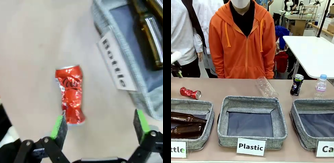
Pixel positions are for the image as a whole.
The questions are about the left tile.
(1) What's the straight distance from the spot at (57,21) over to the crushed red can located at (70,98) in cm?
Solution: 18.6 centimetres.
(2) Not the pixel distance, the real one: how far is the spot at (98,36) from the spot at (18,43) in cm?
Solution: 20.2 centimetres.
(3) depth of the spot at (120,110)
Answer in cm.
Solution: 27.6 centimetres.
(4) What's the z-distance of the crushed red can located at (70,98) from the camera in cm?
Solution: 25.4 centimetres.
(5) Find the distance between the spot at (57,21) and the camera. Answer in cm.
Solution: 27.1 centimetres.
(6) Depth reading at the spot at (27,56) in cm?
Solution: 28.4 centimetres.
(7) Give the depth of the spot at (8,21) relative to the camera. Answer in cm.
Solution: 28.1 centimetres.
